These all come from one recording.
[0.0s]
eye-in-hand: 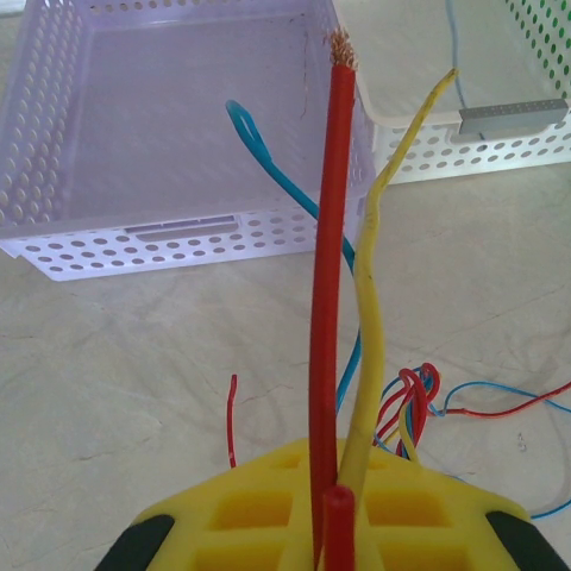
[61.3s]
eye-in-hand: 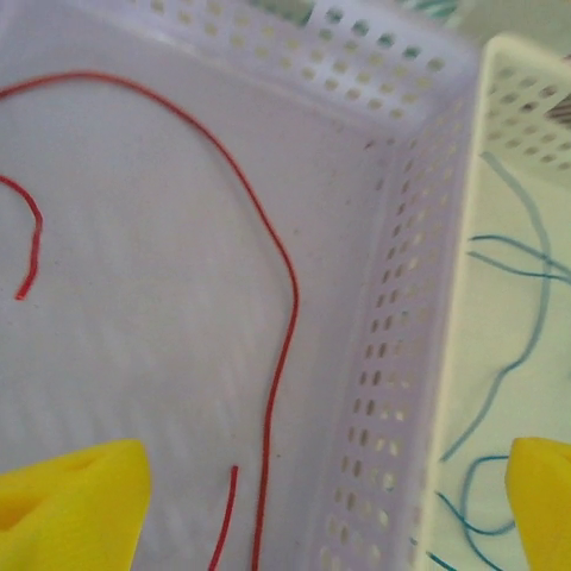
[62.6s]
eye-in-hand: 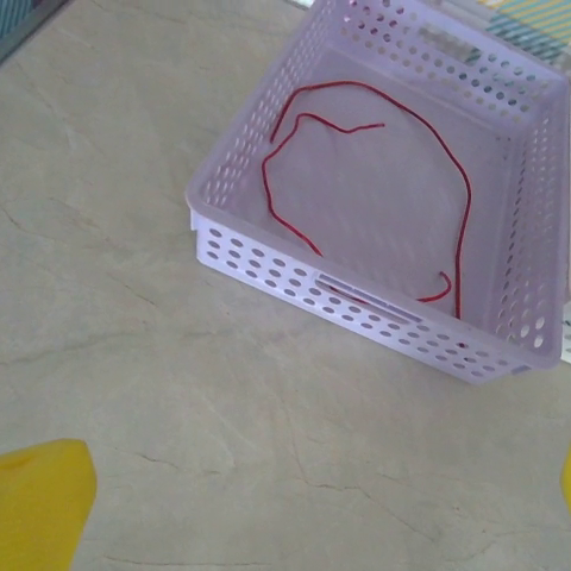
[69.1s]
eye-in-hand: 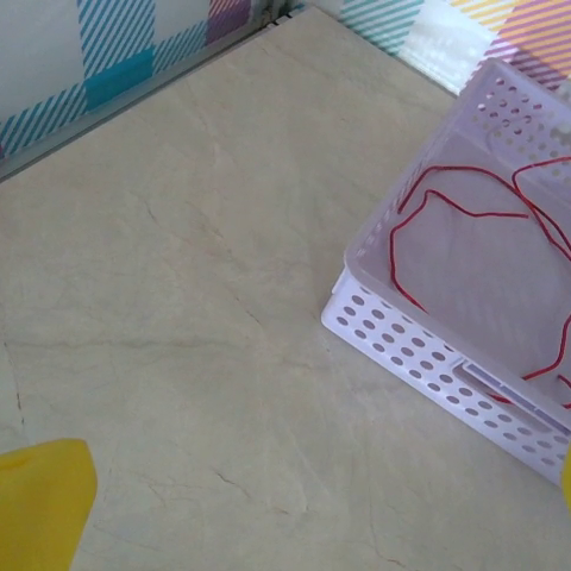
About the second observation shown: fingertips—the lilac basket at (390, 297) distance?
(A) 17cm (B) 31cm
A
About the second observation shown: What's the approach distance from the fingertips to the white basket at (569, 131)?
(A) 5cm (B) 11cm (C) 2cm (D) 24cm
D
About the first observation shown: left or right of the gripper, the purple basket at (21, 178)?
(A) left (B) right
A
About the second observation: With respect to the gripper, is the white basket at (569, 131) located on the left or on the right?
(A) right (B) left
A
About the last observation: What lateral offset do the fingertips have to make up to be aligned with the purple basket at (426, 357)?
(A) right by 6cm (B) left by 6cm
A
